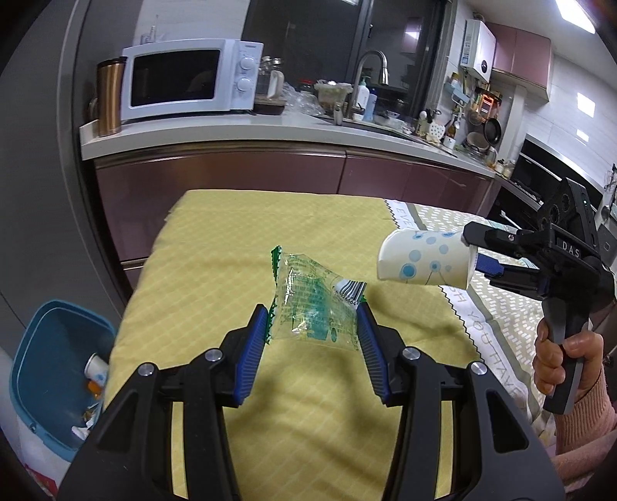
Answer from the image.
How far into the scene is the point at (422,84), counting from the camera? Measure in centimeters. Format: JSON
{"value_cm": 138.8}

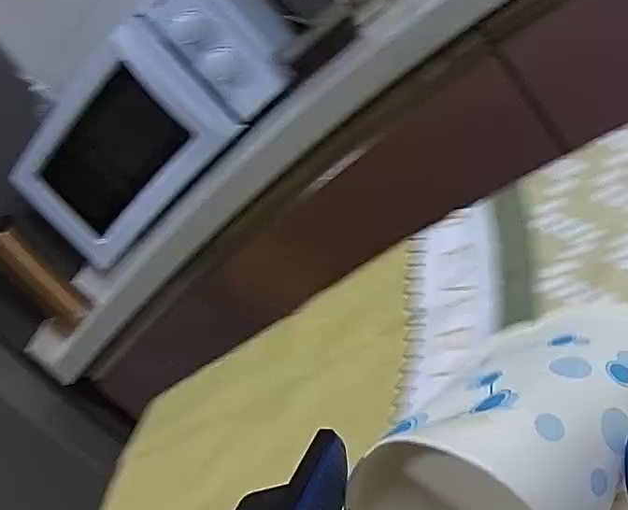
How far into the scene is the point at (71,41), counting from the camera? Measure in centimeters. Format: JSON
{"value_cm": 113.7}

